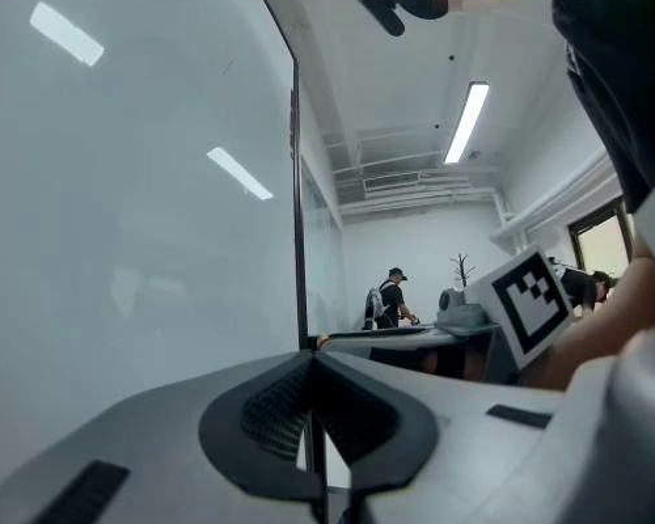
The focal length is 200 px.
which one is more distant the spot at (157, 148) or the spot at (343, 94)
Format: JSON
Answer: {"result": "spot at (343, 94)"}
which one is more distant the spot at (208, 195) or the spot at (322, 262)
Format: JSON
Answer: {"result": "spot at (322, 262)"}
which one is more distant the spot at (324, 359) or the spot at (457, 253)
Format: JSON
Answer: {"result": "spot at (457, 253)"}
